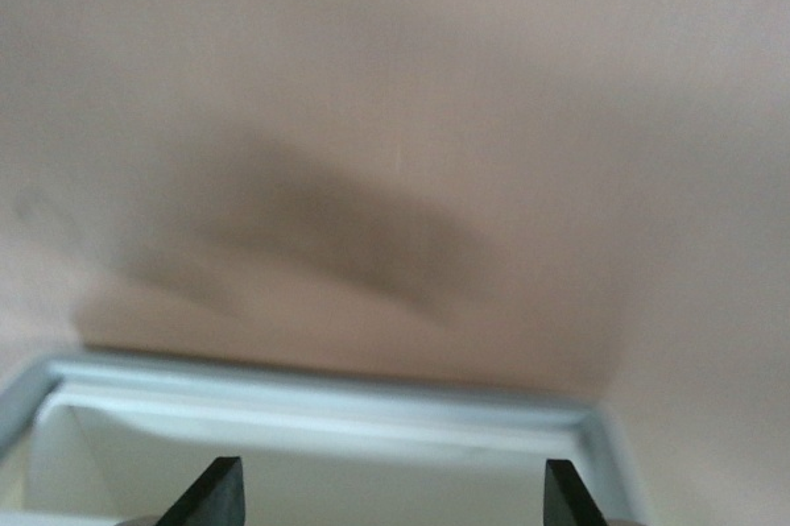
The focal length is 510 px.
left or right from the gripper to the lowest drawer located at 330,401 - Left.
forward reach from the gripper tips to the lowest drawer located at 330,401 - 8 centimetres.
